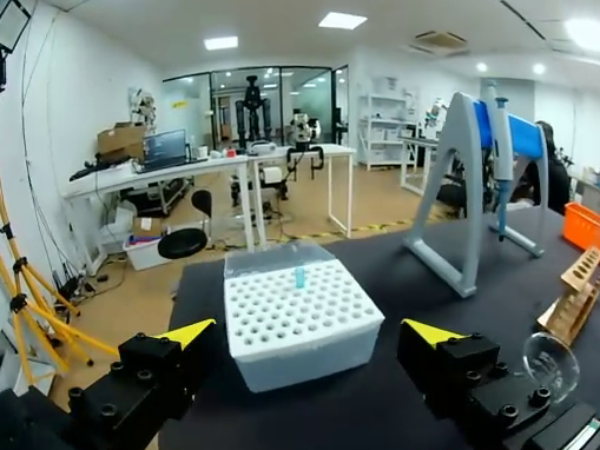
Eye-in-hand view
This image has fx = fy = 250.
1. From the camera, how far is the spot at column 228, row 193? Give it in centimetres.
331.7
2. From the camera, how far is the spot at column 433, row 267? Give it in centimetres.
35.3
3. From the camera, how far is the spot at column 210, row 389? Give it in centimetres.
19.0
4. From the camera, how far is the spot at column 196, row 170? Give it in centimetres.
151.5
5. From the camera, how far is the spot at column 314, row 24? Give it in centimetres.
303.9
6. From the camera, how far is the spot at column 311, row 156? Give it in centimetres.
168.6
